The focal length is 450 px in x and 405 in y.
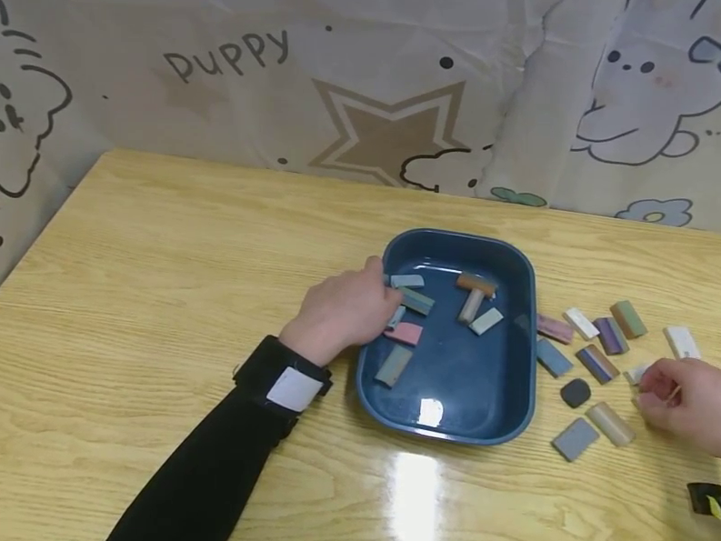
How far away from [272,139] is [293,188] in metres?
0.08

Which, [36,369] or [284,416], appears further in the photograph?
[36,369]

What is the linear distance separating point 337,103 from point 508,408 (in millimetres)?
407

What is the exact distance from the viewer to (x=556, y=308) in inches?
21.01

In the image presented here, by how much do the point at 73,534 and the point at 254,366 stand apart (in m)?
0.23

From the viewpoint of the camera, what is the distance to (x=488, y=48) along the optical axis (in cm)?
41.7

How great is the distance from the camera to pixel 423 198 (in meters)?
0.63

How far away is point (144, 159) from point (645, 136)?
2.140 ft

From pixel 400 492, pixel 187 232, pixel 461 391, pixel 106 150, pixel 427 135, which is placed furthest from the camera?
pixel 106 150

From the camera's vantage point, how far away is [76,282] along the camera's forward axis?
1.759ft

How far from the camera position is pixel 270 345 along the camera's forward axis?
0.38 m

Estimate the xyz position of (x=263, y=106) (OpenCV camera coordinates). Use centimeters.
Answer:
(-11.5, -21.7, 53.8)

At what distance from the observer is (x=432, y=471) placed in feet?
1.43

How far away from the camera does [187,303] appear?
20.67 inches

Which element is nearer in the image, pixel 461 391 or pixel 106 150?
pixel 461 391

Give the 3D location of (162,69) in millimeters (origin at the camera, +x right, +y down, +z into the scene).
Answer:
(-221, -250, 507)

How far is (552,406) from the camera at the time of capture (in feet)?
1.55

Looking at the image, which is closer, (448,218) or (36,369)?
(36,369)

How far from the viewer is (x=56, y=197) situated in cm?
60.2

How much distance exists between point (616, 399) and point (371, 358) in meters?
0.27

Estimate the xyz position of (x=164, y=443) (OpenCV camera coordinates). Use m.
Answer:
(-0.187, 0.184, 0.441)

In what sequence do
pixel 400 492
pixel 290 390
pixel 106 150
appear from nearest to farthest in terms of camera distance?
pixel 290 390 < pixel 400 492 < pixel 106 150

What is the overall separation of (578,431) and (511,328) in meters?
0.13
